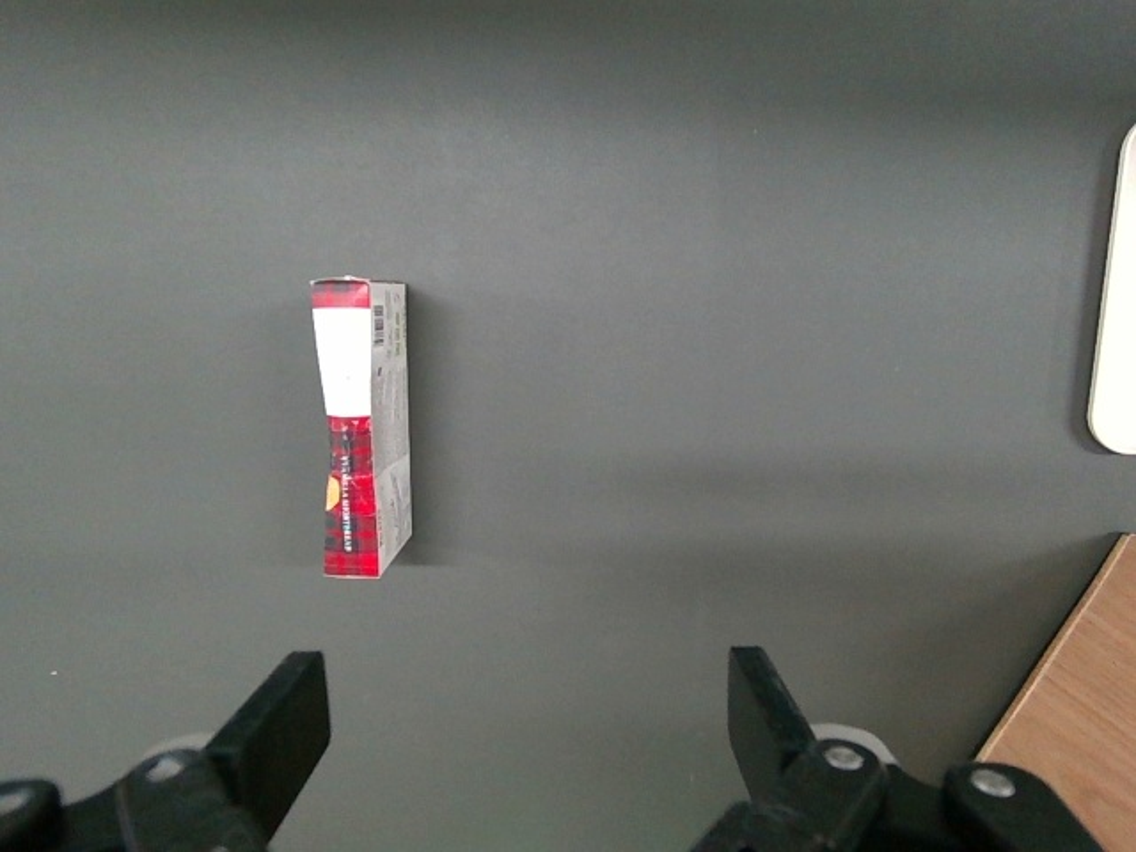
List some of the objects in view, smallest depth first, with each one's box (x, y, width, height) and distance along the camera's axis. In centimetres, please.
red and white box: [311, 277, 101, 302]; 43.9 cm
brown wooden board: [978, 534, 158, 316]; 52.0 cm

